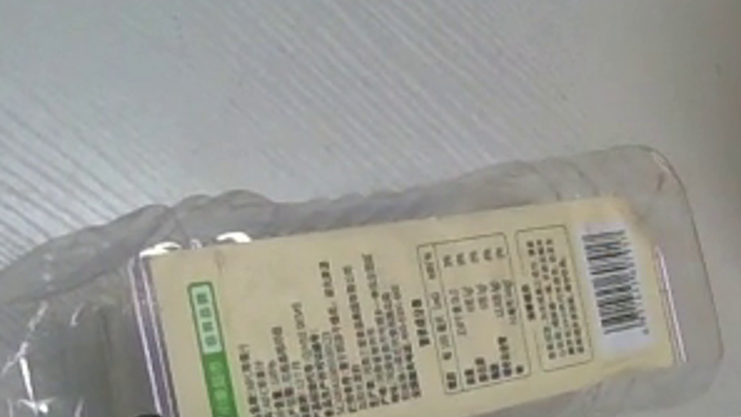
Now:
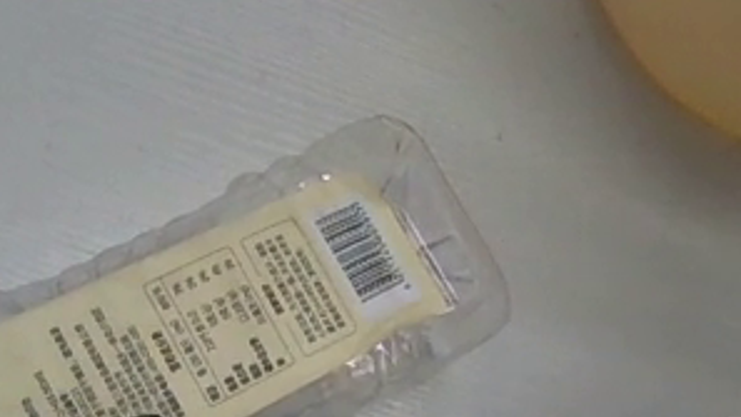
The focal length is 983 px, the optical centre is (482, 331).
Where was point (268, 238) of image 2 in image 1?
[539, 238]
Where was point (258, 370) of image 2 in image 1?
[497, 371]
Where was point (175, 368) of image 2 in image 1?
[424, 343]
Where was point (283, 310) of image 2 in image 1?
[535, 317]
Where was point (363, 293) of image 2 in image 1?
[606, 324]
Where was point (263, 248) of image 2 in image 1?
[533, 247]
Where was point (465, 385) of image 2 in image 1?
out of view
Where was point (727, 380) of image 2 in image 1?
out of view
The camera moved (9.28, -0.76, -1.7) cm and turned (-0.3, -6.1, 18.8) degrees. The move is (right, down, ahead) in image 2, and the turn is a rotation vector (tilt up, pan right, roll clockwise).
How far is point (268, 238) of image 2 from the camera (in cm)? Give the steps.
Same point in image 1: (539, 238)
Lens distortion: small
With the camera's turn undone = (539, 238) rotated by (0.3, 6.1, -18.8) degrees = (609, 201)
Parallax in x = 609 − 268 = 341 px
Pixels from centre = 609 − 482 = 127 px
Depth = (focal length × move right − pixels from centre × move ahead) ÷ parallax = (983 × 9.28 − 127 × (-1.7)) ÷ 341 = (9122.24 − (-215.9)) ÷ 341 = 9338.14 ÷ 341 = 27.4 cm
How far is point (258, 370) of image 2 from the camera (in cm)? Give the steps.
Same point in image 1: (497, 371)
Lens distortion: small
With the camera's turn undone = (497, 371) rotated by (0.3, 6.1, -18.8) degrees = (612, 342)
Parallax in x = 612 − 258 = 354 px
Pixels from centre = 612 − 482 = 130 px
Depth = (focal length × move right − pixels from centre × move ahead) ÷ parallax = (983 × 9.28 − 130 × (-1.7)) ÷ 354 = (9122.24 − (-221)) ÷ 354 = 9343.24 ÷ 354 = 26.4 cm
